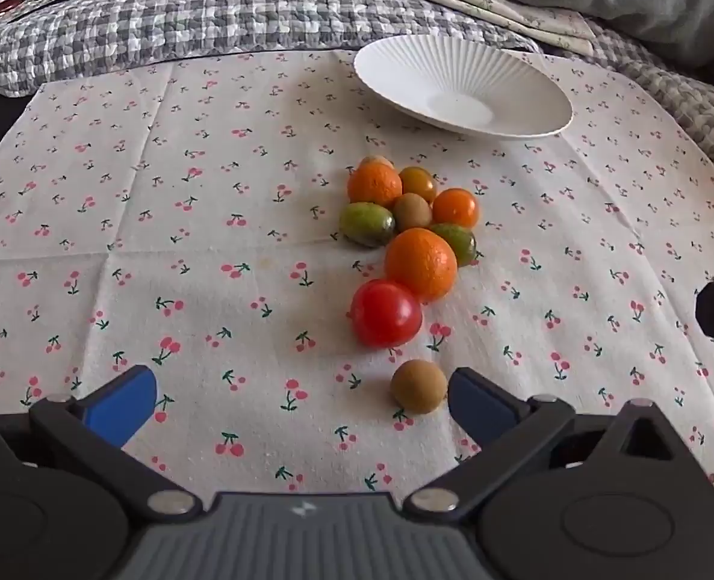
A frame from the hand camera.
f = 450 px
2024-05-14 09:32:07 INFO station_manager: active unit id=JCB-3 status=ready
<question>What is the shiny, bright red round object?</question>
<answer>A tomato</answer>
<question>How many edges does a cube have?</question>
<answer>A cube has twelve edges.</answer>
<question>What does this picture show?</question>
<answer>A gripper reaches toward a cluster of small round fruits on a cherry-print cloth, with an empty white dish behind them.</answer>
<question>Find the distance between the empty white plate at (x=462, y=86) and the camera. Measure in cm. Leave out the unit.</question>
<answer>43.7</answer>
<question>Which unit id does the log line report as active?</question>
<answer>The active unit id is JCB-3.</answer>
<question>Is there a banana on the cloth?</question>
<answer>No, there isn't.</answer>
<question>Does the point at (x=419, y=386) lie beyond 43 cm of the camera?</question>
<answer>No.</answer>
